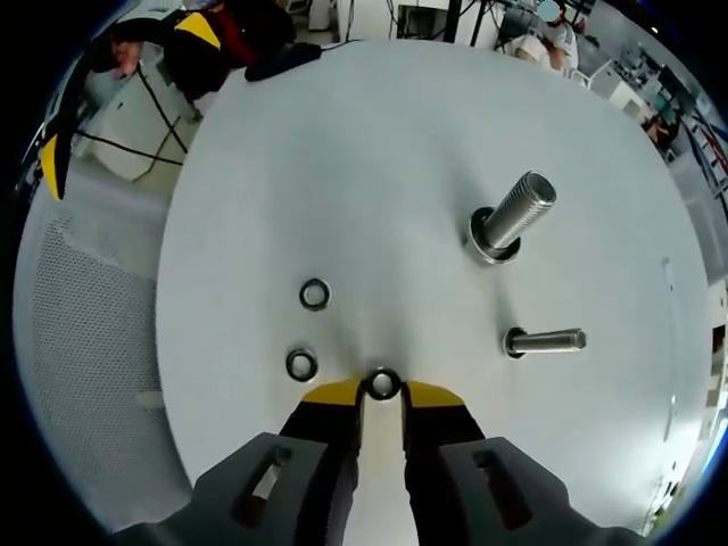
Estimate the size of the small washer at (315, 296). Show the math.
Physical span ≈ 2.0 cm
Opposite edges: (315, 278), (315, 311)
Span in pixels = 311 − 278 = 33 px
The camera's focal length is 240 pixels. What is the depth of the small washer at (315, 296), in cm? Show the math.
Depth = focal length × physical span / span in pixels = 240 × 2.0 / 33 = 14.5 cm
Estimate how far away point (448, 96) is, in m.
0.194
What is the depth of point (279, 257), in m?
0.146
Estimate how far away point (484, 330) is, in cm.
13.1
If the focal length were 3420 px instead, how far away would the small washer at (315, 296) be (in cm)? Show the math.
Depth = focal length × physical span / span in pixels = 3420 × 2.0 / 33 = 207.3 cm
